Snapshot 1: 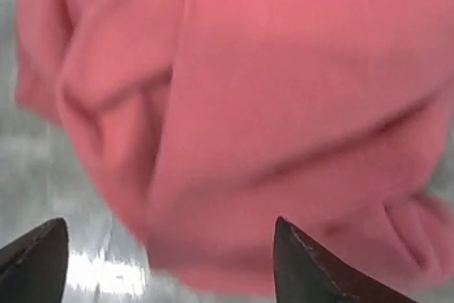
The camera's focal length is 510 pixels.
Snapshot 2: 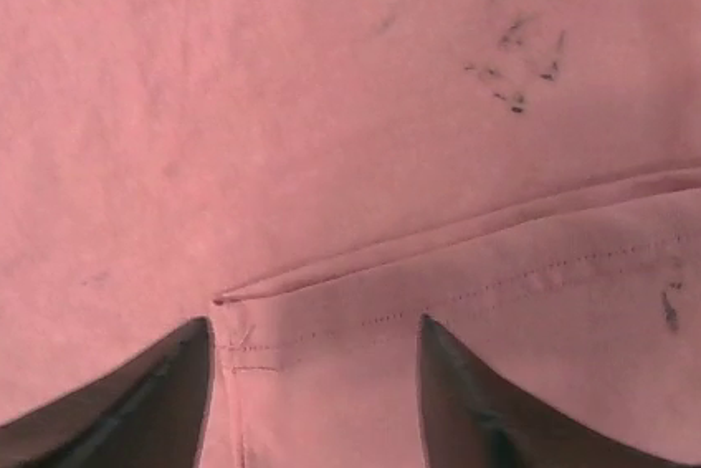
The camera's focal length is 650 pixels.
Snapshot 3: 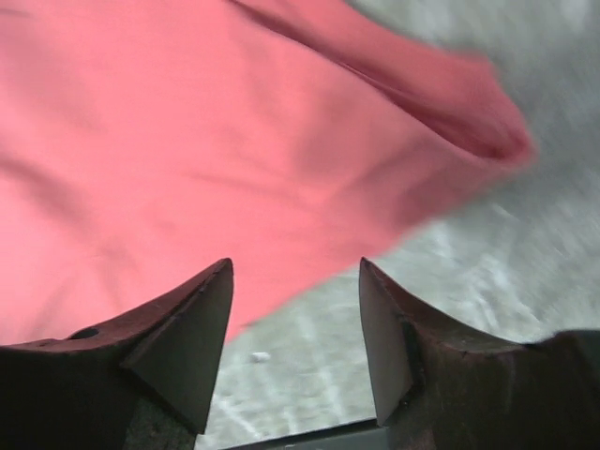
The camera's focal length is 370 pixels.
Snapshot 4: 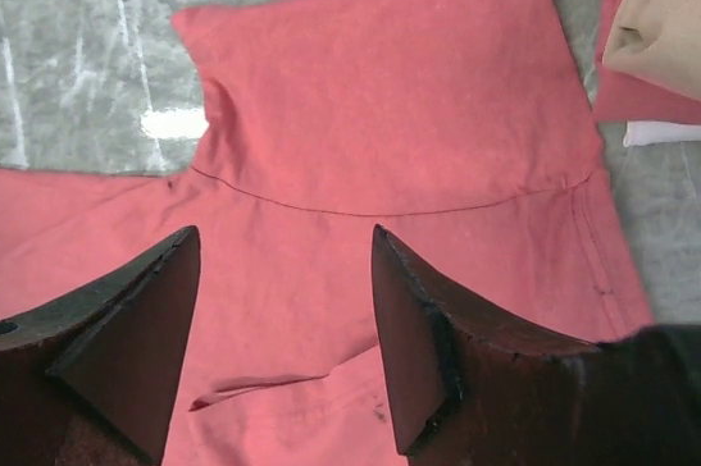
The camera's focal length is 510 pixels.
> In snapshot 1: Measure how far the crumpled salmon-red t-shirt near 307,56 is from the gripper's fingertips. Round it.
7 centimeters
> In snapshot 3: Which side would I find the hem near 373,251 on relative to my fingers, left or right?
right
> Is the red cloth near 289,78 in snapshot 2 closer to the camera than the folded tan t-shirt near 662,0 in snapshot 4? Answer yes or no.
no
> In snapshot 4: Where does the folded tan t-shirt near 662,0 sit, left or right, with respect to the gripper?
right
